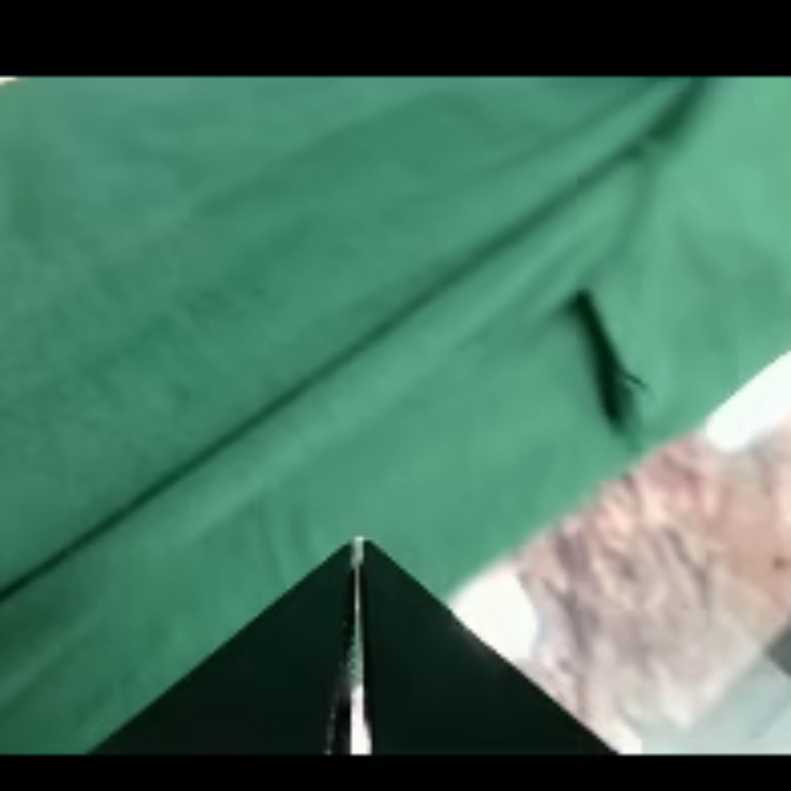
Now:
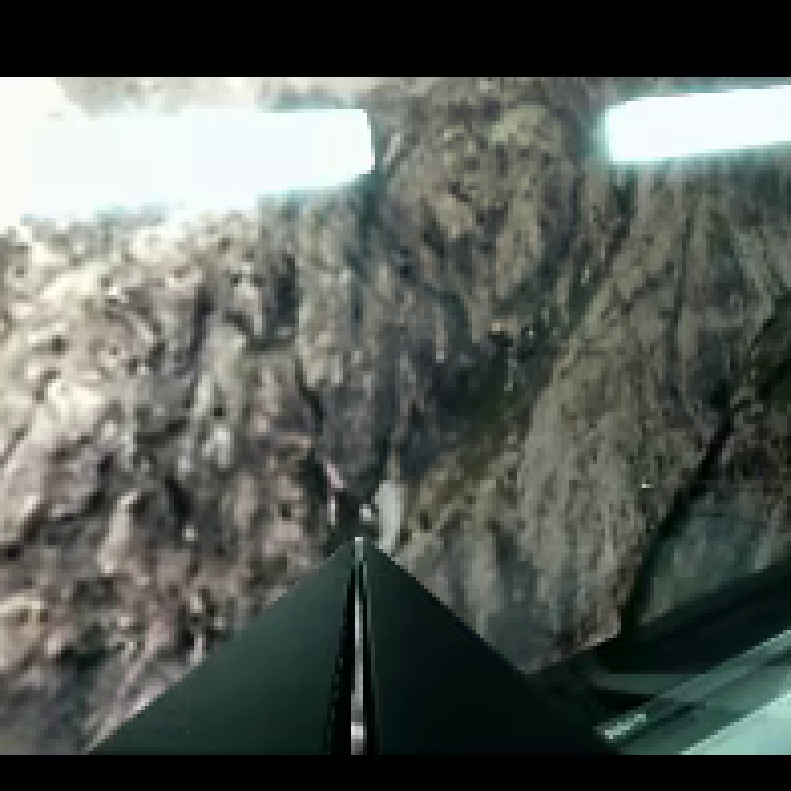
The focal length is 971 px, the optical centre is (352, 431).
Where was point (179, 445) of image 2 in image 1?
out of view
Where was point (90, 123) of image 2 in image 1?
out of view
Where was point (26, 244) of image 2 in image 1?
out of view
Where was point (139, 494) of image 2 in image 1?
out of view
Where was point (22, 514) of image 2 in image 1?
out of view
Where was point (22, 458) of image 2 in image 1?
out of view
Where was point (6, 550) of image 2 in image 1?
out of view
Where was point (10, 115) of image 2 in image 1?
out of view
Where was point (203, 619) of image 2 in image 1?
out of view
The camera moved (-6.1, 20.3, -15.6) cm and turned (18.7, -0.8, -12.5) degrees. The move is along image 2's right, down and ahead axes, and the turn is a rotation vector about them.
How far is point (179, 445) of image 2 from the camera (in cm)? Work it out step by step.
Match in image 1: out of view, so can't triangulate
Estimated depth ≈ 40.4 cm
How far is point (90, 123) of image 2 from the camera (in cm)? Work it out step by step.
Match in image 1: out of view, so can't triangulate
Estimated depth ≈ 38.3 cm
